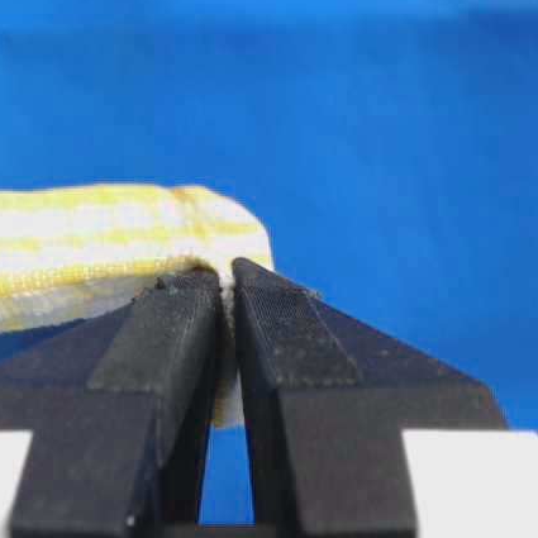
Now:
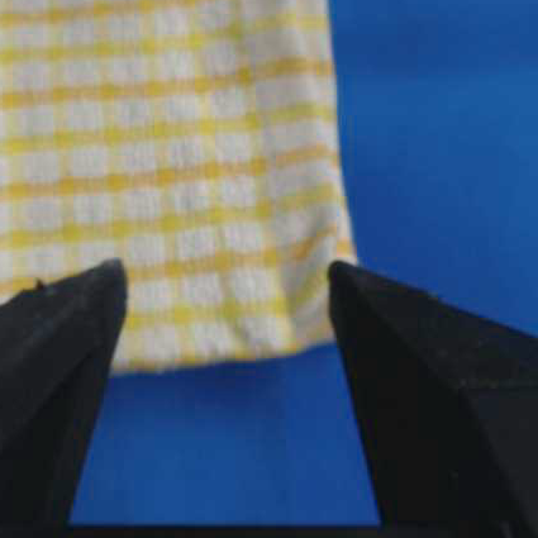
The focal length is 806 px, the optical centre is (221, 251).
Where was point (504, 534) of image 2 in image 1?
on the gripper
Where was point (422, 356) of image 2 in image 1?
on the gripper
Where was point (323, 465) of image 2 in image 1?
out of view
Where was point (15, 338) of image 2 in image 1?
on the gripper
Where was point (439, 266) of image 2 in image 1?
out of view
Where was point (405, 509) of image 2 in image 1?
on the gripper
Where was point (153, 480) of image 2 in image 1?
out of view
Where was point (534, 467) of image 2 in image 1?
on the gripper
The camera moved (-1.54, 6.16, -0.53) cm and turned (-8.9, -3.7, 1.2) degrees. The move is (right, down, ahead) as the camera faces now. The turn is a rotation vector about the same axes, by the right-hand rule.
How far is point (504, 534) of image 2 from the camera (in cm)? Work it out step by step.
Same point in image 1: it moves with the camera, so can't triangulate
Depth ~ 8.5 cm
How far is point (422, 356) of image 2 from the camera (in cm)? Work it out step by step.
Same point in image 1: it moves with the camera, so can't triangulate
Depth ~ 10.7 cm
